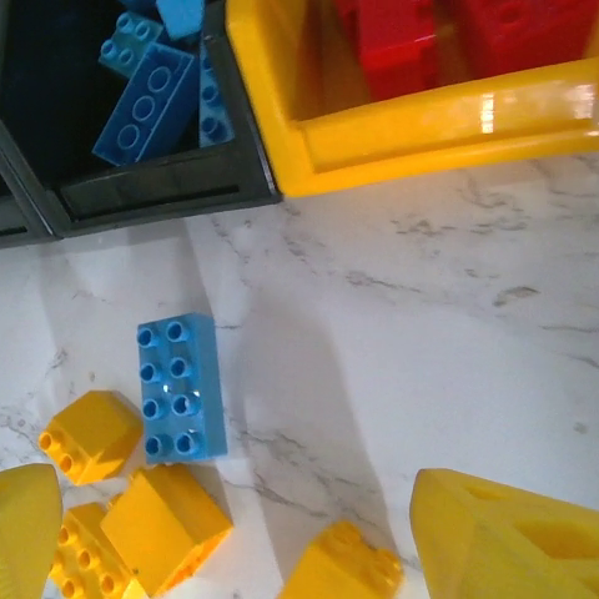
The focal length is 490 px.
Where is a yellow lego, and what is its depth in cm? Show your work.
Location: (92, 436)
Endpoints: (61, 469), (125, 405)
Span in pixels = sqrt((125 - 61)**2 + (469 - 405)**2) = 91 px
True span ~ 4.1 cm
Depth = focal length * true span / span in pixels = 490 * 4.1 / 91 = 22.1 cm
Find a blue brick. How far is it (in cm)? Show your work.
Location: (179, 367)
Endpoints: (172, 319), (187, 460)
Span in pixels = sqrt((187 - 172)**2 + (460 - 319)**2) = 142 px
True span ~ 6.0 cm
Depth = focal length * true span / span in pixels = 490 * 6.0 / 142 = 20.7 cm
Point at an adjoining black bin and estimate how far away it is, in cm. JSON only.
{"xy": [43, 102], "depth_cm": 23.2}
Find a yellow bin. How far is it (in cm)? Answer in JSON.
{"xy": [331, 140], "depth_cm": 17.4}
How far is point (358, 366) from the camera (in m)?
0.20
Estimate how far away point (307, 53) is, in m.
0.21
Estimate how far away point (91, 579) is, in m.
0.22
